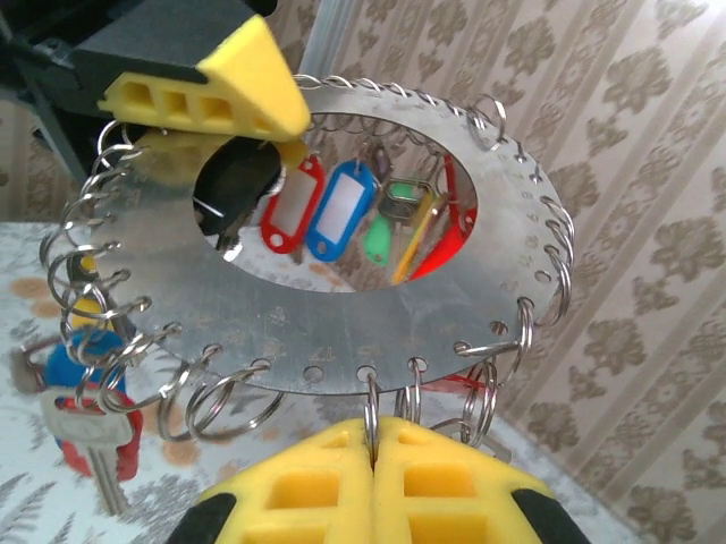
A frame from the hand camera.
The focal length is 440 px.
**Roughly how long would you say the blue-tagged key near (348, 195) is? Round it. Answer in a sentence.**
The length of the blue-tagged key near (348, 195) is about 4 centimetres.

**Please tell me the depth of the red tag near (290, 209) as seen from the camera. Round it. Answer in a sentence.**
The distance from the camera to the red tag near (290, 209) comes out to 17 centimetres.

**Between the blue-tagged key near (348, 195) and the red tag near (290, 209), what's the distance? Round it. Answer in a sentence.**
In the real scene, the blue-tagged key near (348, 195) and the red tag near (290, 209) are separated by 2 centimetres, point to point.

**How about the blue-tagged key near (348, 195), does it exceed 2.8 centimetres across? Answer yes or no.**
no

